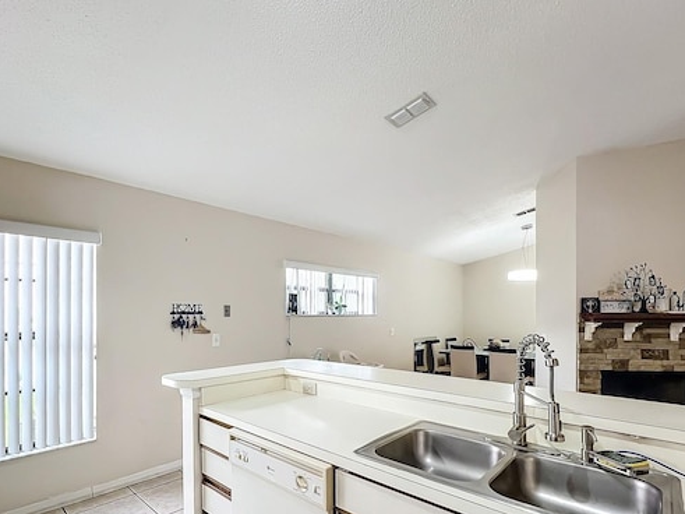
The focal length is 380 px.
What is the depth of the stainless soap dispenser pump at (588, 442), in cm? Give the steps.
Endpoints: (588, 425), (588, 464)
Real size: about 12.2 cm
Apparent size = 464 - 425 = 39 px
Depth = focal length * real size / apparent size = 380 * 12.2 / 39 = 118.9 cm
